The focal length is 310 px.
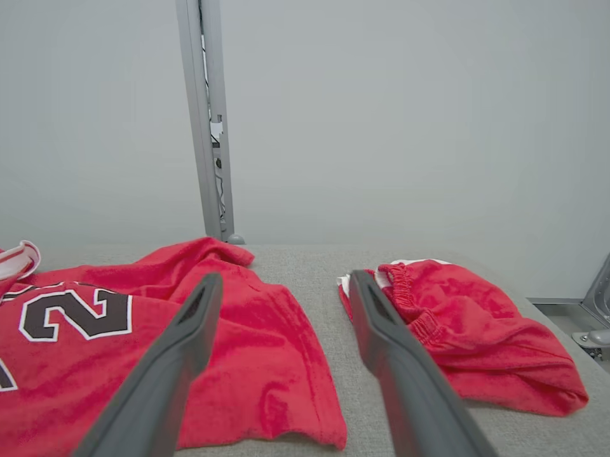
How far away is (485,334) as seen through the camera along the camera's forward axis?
23.4 centimetres

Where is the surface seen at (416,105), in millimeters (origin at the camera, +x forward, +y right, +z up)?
(637, 218, 243)

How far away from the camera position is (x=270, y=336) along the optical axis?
9.58 inches

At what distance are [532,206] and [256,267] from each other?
700 millimetres

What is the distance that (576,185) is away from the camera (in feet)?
2.41

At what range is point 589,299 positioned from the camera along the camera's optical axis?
0.88 m

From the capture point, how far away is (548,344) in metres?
0.24

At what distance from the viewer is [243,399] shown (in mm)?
196

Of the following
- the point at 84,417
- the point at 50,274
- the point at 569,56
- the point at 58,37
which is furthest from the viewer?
the point at 569,56

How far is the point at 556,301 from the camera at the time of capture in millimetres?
897

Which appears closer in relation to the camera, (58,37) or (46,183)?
(58,37)

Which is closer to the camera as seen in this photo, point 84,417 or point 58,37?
point 84,417

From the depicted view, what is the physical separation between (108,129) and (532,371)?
2.384 ft

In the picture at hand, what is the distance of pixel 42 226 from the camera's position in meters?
0.67

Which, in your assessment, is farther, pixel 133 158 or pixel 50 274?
pixel 133 158

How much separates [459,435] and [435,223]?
75.6 centimetres

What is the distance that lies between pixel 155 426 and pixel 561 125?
865mm

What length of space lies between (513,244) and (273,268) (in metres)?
0.69

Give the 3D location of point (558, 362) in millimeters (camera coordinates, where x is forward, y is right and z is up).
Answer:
(230, 178, -94)

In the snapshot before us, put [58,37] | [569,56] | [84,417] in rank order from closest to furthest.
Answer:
1. [84,417]
2. [58,37]
3. [569,56]

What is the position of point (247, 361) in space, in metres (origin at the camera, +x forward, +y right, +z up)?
(0.218, -0.041, -0.093)

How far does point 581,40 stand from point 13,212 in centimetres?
122.1

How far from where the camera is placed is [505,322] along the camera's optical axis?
0.840ft
